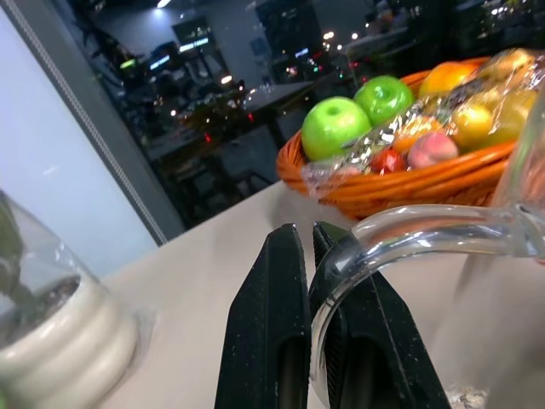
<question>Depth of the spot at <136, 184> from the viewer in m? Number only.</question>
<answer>0.607</answer>
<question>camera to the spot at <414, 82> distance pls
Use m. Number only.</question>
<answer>0.397</answer>
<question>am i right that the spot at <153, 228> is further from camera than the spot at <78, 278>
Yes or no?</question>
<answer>Yes</answer>
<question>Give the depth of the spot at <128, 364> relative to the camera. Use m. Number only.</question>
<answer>0.258</answer>
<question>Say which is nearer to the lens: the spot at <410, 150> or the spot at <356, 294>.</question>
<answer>spot at <356, 294></answer>
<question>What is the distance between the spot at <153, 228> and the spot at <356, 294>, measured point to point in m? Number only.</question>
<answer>0.609</answer>
